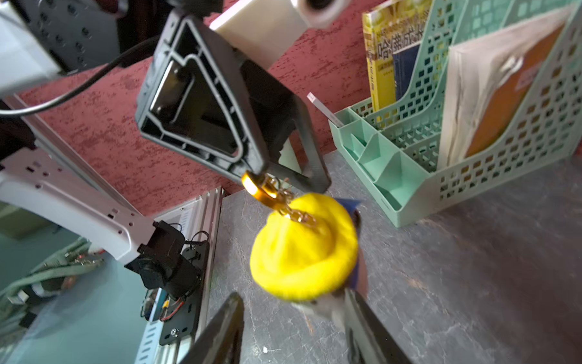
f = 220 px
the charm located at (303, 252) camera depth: 4.0 inches.
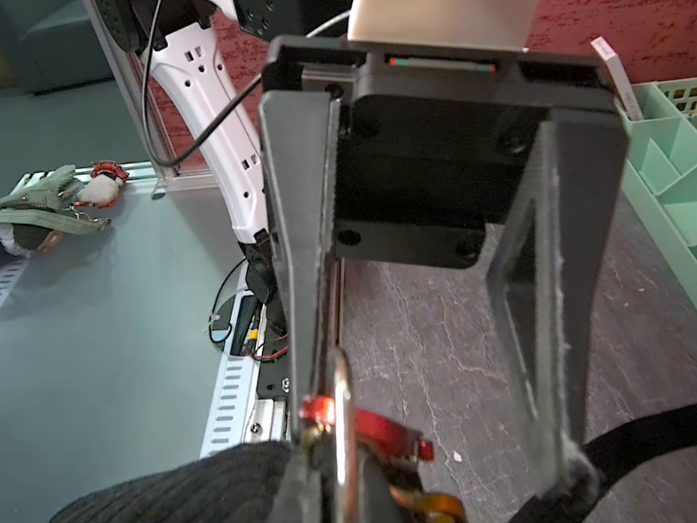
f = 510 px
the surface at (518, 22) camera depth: 5.2 inches.
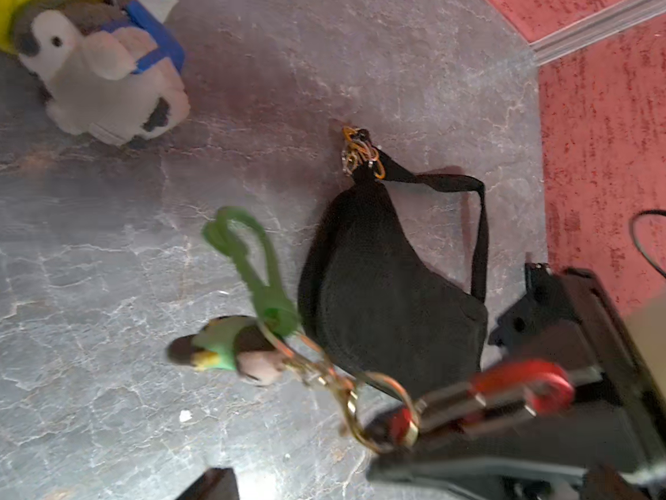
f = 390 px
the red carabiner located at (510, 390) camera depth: 4.6 inches.
